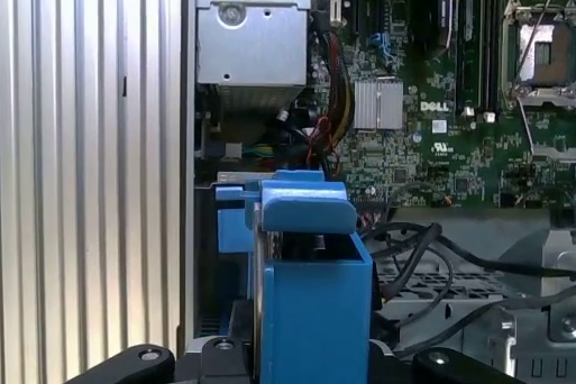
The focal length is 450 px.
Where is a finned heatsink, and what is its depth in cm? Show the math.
Pixel: (378, 104)
Edge pixels: (377, 80), (377, 128)
Size in pixels = 128 − 80 = 48 px
Actual size ≈ 4.3 cm
Depth = focal length × actual size / size in pixels = 450 × 4.3 / 48 = 40.3 cm
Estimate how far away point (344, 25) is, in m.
0.396
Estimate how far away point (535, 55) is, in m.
0.405
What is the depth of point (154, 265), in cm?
41.7
